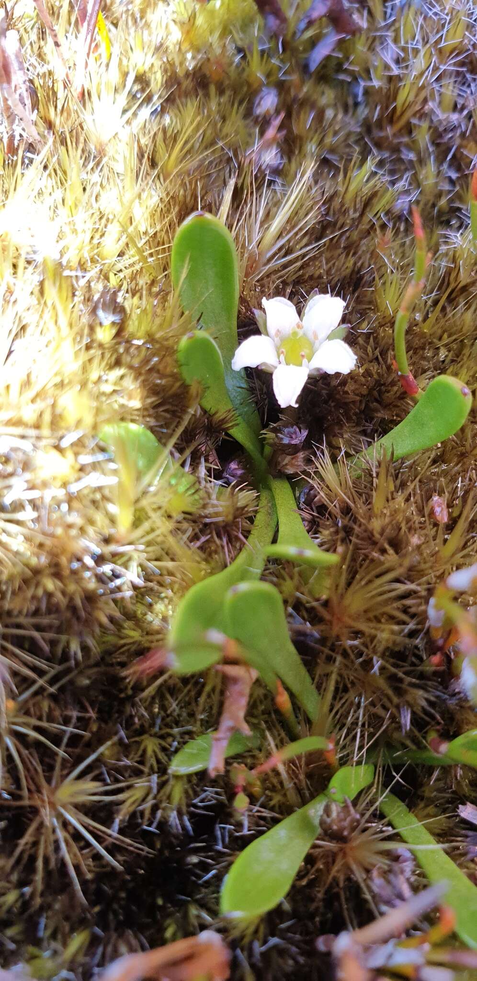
**The white flower is how far from the camera?**
6.6 cm

**The spoon-shaped leaf at pixel (212, 294) is how far from the camera?**
6.4 cm

**The surface at (35, 779) is how far from the camera?**
5.6 cm

**The surface at (406, 74) is how far from the camera?**
8.0 cm

**The surface at (25, 354) is how far from the camera?**
5.8 cm

**The surface at (116, 55) is how far from the camera?**
7.4 cm

